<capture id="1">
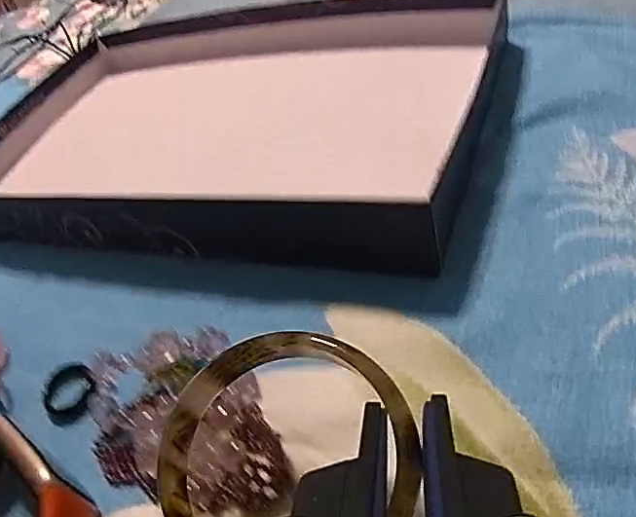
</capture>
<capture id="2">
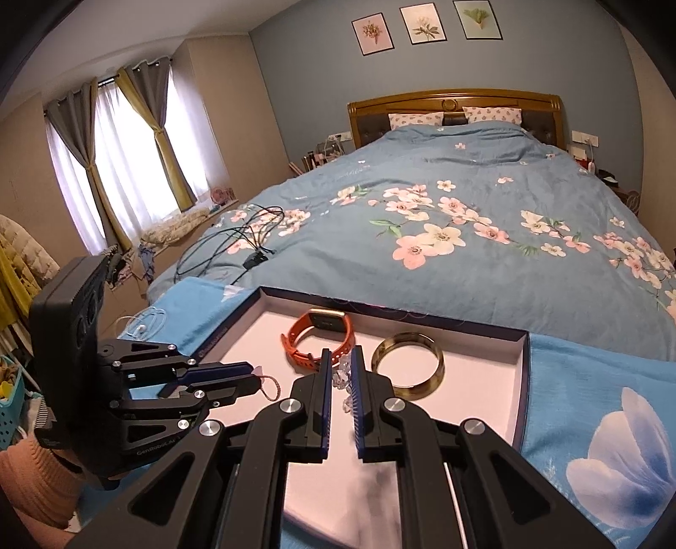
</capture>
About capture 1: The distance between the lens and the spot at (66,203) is 9.4 inches.
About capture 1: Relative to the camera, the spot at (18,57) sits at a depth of 36.0 inches.
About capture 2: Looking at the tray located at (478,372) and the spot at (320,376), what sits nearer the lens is the spot at (320,376).
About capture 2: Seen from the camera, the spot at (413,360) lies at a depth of 8.4 inches.
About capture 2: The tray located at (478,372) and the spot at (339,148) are 99.7 inches apart.
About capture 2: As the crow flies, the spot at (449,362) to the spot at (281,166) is 116.8 inches.
